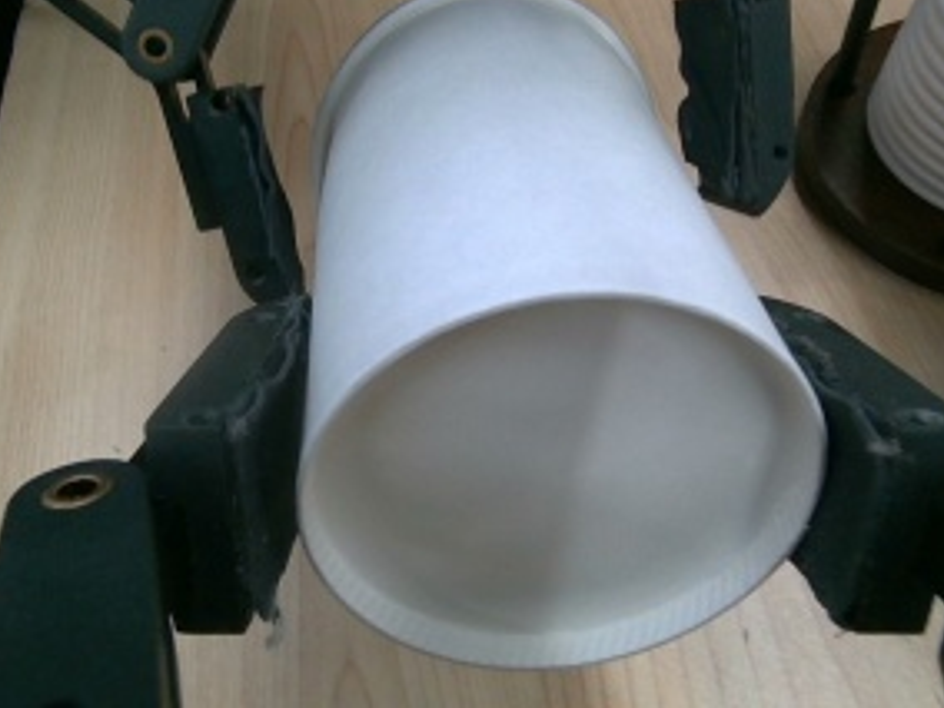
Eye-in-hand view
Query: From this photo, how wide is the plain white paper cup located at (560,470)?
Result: Looks like 0.046 m.
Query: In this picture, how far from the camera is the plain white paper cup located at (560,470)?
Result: About 0.073 m.
